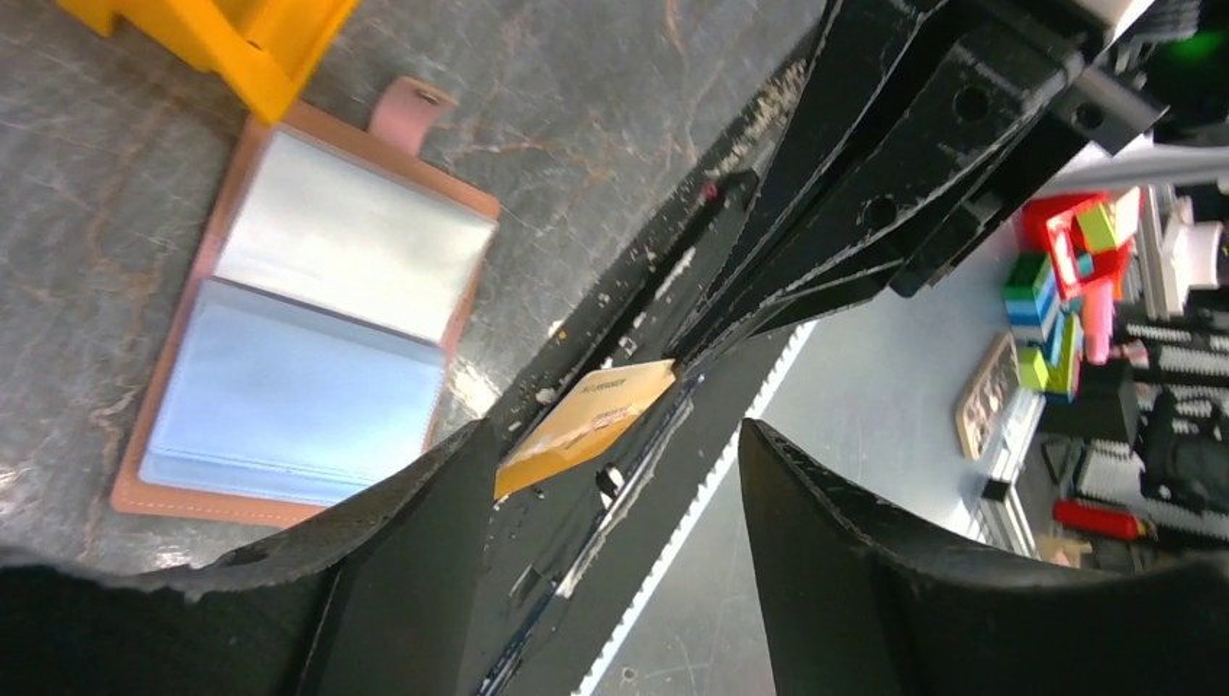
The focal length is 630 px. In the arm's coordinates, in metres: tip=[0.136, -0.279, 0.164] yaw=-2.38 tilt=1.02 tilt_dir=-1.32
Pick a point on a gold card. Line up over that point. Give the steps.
Gold card: at (616, 392)
Going straight down, the gripper lands at: (574, 419)
Offset right in the picture ≈ 0.018 m
Offset up in the picture ≈ 0.005 m
Picture right, in the arm's axes = (cos(yaw), sin(yaw)) = (cos(-2.38), sin(-2.38)) = (-0.724, -0.690)
Picture up, in the arm's axes = (-sin(yaw), cos(yaw)) = (0.690, -0.724)
Move = offset right * picture right + offset up * picture up = 0.018 * (-0.724, -0.690) + 0.005 * (0.690, -0.724) = (-0.010, -0.016) m
Goal = tip + move = (0.136, -0.279) + (-0.010, -0.016) = (0.126, -0.295) m
Length of the move = sqrt((-0.010)^2 + (-0.016)^2) = 0.019 m
Lined up before moving (within 0.02 m)? 0.019 < 0.02, so yes
